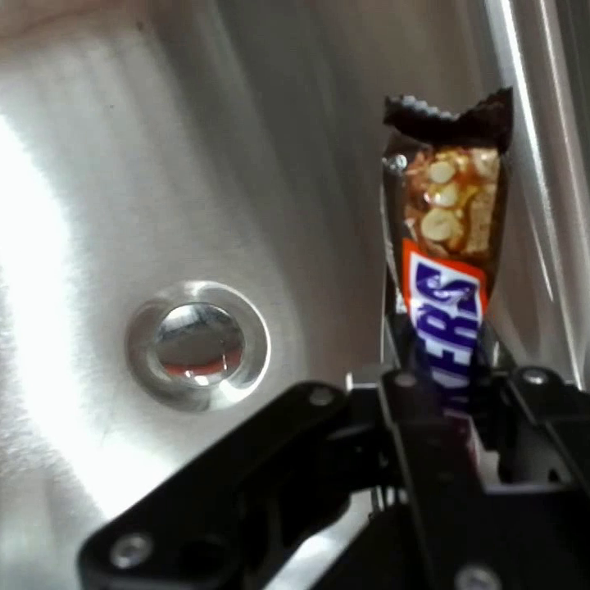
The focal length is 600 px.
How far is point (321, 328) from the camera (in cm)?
28.9
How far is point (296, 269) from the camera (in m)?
0.279
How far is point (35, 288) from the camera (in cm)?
27.0
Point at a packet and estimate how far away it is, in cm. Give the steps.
Position in the image: (444, 174)
Endpoints: (387, 255), (498, 264)
Span in the image = sqrt((498 - 387)**2 + (264 - 255)**2) = 111 px
Physical span ~ 2.6 cm
Depth = focal length * physical span / span in the image = 600 * 2.6 / 111 = 14.1 cm
